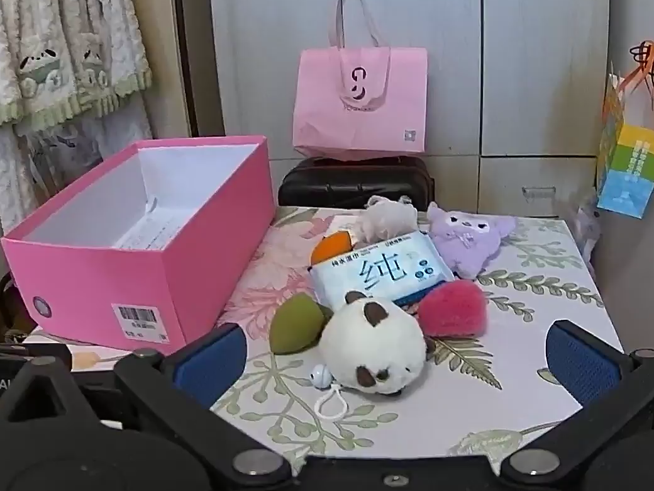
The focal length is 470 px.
[request] Edge to edge, how wide is the white plush toy at (375, 350)?
[reply] Around 7.6 cm
[request] Figure out whether the pink tote bag or the white plush toy at (375, 350) is nearer the camera.
[reply] The white plush toy
[request] What's the z-distance of the purple plush toy at (466, 242) from the camera?
[reply] Around 47.9 cm
[request] What is the depth value of the pink box?
[reply] Around 31.9 cm
